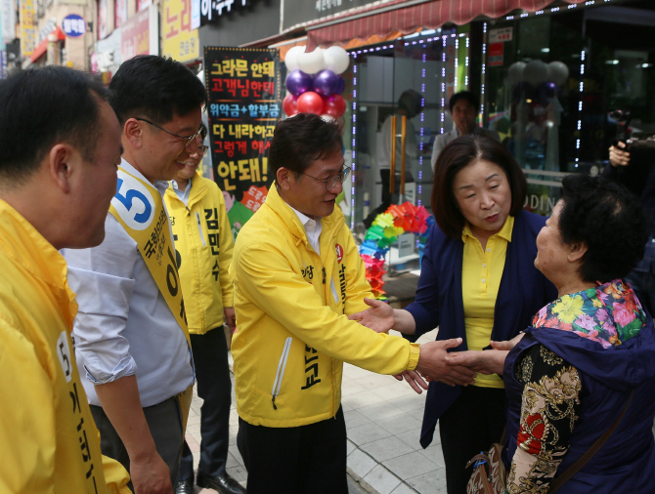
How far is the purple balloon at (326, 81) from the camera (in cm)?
643.8
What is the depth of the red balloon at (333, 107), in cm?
667.0
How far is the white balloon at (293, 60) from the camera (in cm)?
654.3
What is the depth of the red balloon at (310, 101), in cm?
627.0
